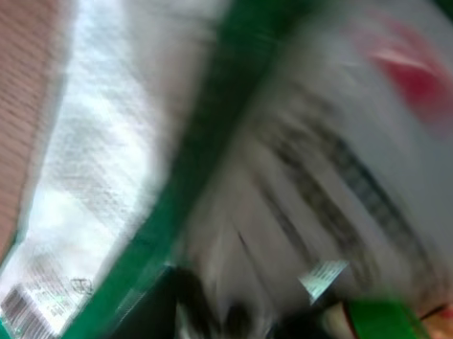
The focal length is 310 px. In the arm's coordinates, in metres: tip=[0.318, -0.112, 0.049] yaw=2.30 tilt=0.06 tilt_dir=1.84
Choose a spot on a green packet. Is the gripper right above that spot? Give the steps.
Green packet: at (85, 259)
Going straight down, the gripper lands at: (210, 185)
Error right in the image: about -0.068 m
Error up in the image: about -0.046 m
Image right, in the arm's axes = (cos(yaw), sin(yaw)) = (cos(2.30), sin(2.30)) = (-0.666, 0.746)
Image up, in the arm's axes = (-sin(yaw), cos(yaw)) = (-0.746, -0.666)
Move = error right * image right + error up * image up = -0.068 * (-0.666, 0.746) + (-0.046) * (-0.746, -0.666) = (0.080, -0.020) m
Target = tip + move = (0.318, -0.112) + (0.080, -0.020) = (0.398, -0.132) m
Distance to move = sqrt(0.080^2 + (-0.020)^2) = 0.082 m
Lined up (within 0.02 m)? 0.082 >= 0.02, so no
